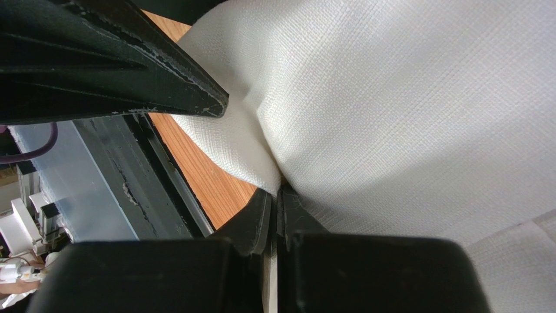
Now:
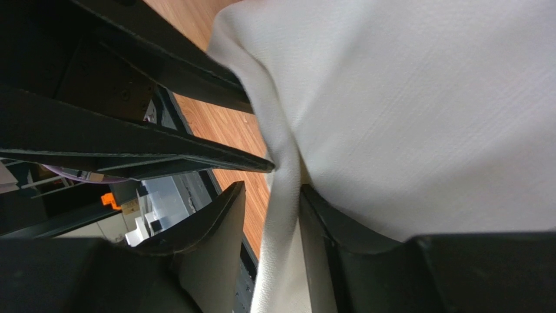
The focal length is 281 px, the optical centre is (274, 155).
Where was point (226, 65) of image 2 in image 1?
moved
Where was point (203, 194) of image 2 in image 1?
[149, 181]
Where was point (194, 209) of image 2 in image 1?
[131, 198]
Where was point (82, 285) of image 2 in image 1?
on the gripper
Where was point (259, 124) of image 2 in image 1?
moved
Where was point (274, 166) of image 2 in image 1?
moved
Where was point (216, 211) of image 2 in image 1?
on the gripper
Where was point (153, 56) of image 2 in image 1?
moved
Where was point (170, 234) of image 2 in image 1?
on the gripper
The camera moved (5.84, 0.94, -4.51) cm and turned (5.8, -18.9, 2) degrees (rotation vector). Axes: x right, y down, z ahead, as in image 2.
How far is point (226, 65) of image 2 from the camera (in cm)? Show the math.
In image 1: it moved, so can't triangulate
Estimated depth ≈ 12.4 cm
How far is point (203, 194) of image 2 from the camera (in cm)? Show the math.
In image 1: (149, 181)
Lens distortion: small
With the camera's turn undone = (149, 181) rotated by (-5.8, 18.9, -2) degrees = (249, 209)
Parallax in x = 249 − 203 = 46 px
Pixels from centre = 249 − 274 = -25 px
Depth = (focal length × move right − pixels from centre × move ahead) / parallax = (281 × 5.84 − (-25) × (-4.51)) / 46 = (1641.04 − 112.75) / 46 = 1528.29 / 46 = 33.2 cm
